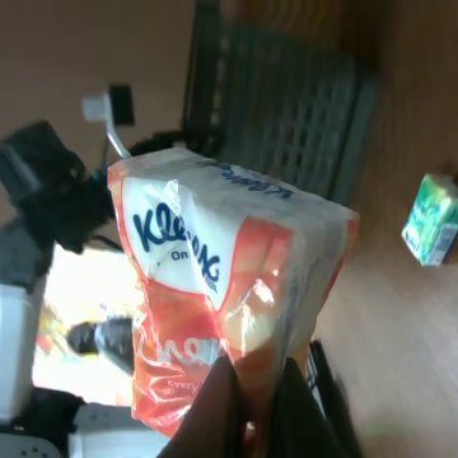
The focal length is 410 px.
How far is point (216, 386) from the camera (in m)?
0.077
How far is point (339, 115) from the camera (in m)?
0.636
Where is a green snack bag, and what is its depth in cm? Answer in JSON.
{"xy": [443, 202], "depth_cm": 37.4}
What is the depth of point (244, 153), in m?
0.631
